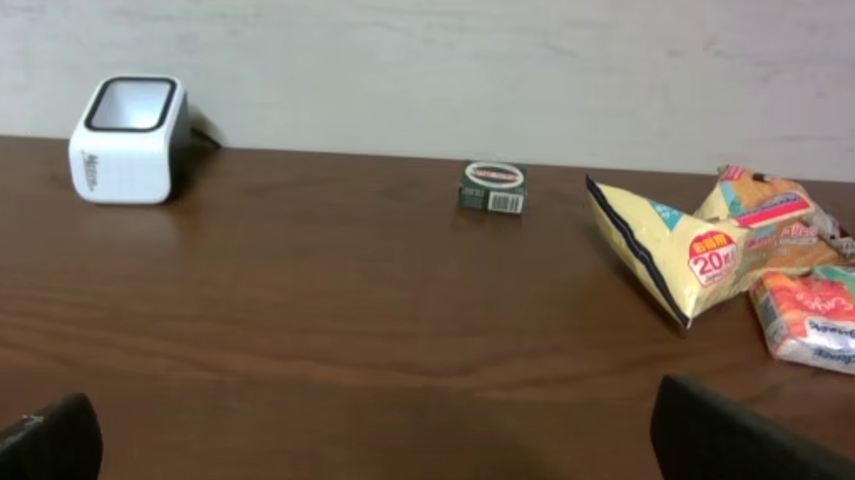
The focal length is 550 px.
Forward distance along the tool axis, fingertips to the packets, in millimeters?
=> 237mm.
